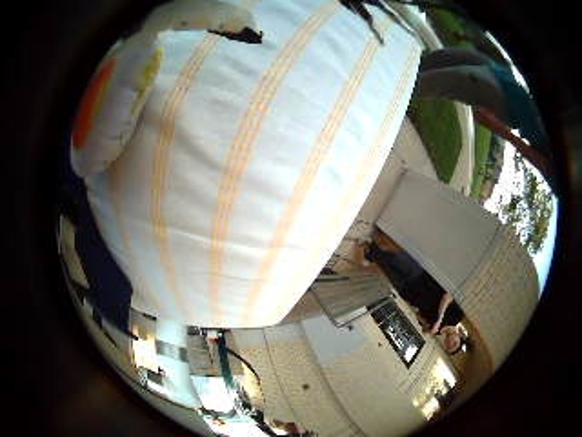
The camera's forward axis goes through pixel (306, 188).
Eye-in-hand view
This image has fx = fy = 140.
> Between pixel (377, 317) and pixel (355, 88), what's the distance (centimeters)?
Estimated: 584.2 cm.
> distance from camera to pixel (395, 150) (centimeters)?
113.4 cm or so.
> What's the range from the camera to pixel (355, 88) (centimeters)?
10.1 cm or so.
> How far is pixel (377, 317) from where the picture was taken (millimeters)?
About 3372 mm from the camera.
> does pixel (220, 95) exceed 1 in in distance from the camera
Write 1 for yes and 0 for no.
1
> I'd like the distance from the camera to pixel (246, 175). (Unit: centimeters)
The camera is 10.8 cm from pixel (246, 175).
